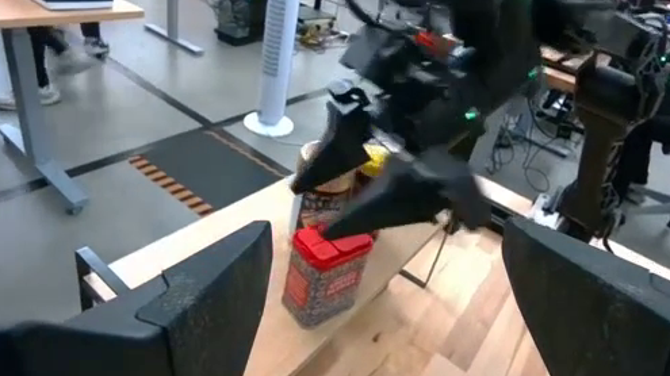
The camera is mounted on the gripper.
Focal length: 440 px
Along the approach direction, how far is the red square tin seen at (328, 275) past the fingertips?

213mm.

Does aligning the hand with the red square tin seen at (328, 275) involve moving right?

Nope.

